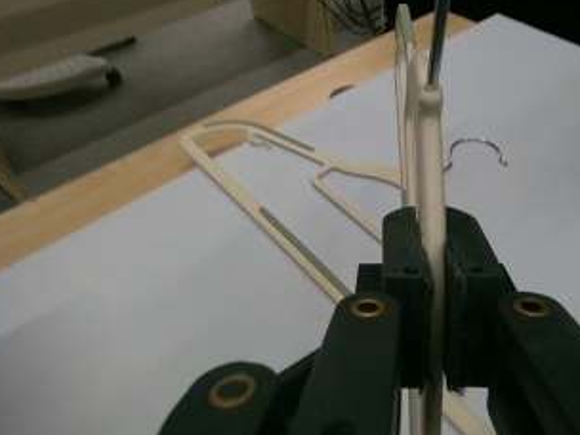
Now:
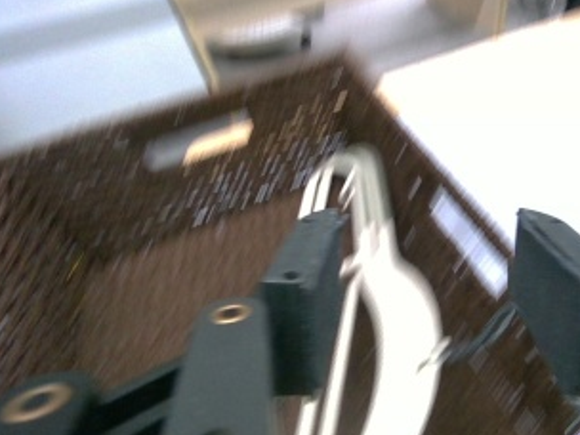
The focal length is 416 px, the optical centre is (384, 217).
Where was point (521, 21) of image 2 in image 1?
[351, 44]
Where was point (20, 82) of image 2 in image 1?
out of view
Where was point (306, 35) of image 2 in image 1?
[112, 68]
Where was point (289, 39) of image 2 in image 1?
[90, 74]
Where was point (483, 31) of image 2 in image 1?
[315, 57]
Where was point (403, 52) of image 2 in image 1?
[232, 82]
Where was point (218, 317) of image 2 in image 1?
on the gripper
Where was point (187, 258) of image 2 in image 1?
out of view
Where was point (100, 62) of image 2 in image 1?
out of view
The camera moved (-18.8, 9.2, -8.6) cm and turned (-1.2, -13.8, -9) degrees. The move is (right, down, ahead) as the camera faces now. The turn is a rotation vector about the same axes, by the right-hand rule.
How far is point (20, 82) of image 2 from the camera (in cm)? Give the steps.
In image 1: out of view, so can't triangulate
Estimated depth ≈ 111.7 cm
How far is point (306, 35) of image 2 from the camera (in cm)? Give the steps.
In image 1: (112, 68)
Lens distortion: small
With the camera's turn undone = (112, 68) rotated by (1.2, 13.8, 9) degrees = (259, 45)
Disparity in x = 259 - 306 = -47 px
Pixels from centre = 259 - 384 = -125 px
Depth = (focal length · move right - pixels from centre · move ahead) / disparity = (416 · (-18.8) - (-125) · (-8.6)) / (-47) = (-7820.8 - 1075) / (-47) = -8895.8 / (-47) = 189.3 cm
